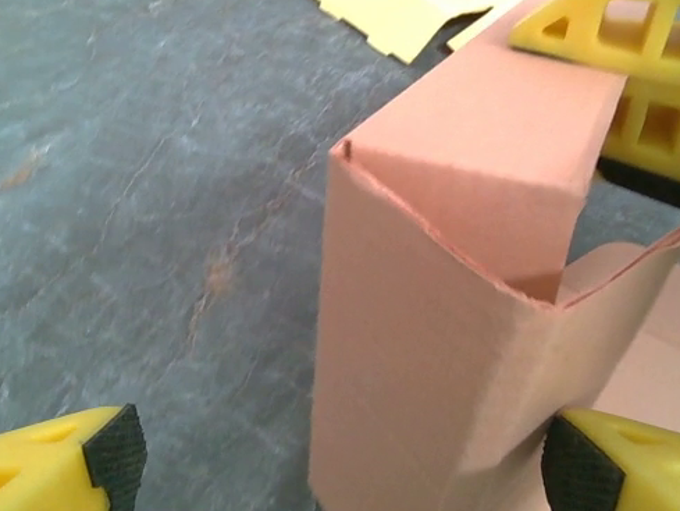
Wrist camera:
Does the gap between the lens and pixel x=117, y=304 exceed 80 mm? Yes.
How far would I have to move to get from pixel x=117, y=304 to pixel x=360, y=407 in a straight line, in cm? 13.0 cm.
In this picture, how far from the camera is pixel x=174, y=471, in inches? 6.7 in.
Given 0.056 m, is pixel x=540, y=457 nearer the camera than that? No.
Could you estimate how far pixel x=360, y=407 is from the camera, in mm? 106 mm.
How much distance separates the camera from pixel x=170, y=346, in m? 0.196 m.
